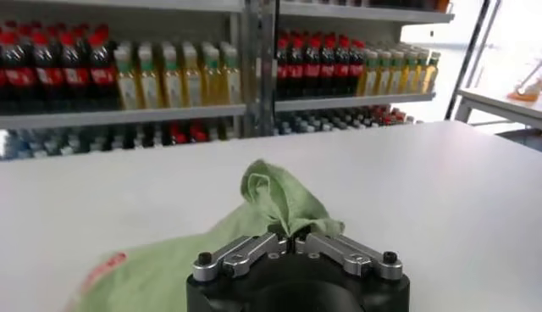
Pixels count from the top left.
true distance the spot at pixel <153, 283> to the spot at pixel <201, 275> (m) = 0.165
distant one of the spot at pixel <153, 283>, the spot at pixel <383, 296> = spot at pixel <153, 283>
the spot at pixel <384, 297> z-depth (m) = 0.149
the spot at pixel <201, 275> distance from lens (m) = 0.151
